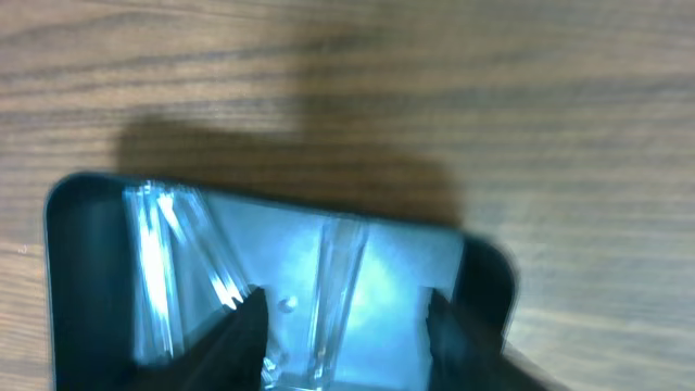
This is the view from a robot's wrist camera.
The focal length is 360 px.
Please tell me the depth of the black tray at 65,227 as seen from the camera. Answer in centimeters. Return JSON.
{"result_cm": 14.7}
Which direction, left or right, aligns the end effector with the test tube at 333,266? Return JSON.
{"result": "left"}
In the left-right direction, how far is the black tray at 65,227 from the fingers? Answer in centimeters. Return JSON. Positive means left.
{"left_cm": 12.1}
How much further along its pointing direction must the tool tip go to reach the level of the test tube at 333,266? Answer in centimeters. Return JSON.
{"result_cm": 6.4}
